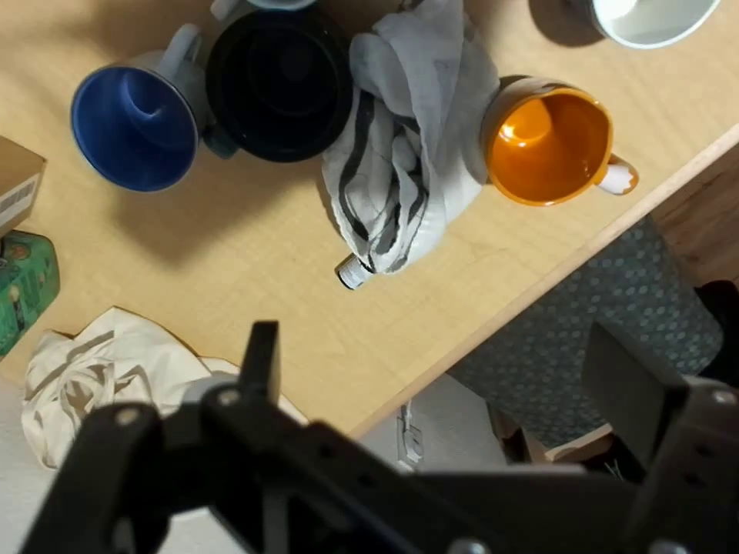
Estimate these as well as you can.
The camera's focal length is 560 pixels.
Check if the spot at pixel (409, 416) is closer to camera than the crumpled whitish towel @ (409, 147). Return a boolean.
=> false
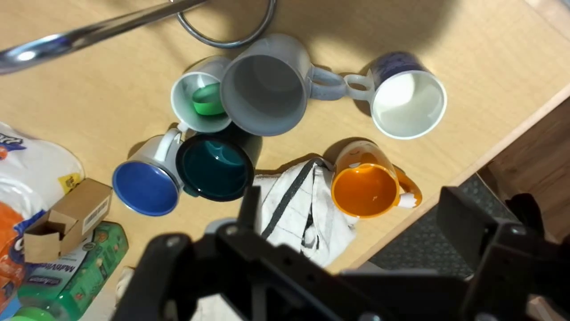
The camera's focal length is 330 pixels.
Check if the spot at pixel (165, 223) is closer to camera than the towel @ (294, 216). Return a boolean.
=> false
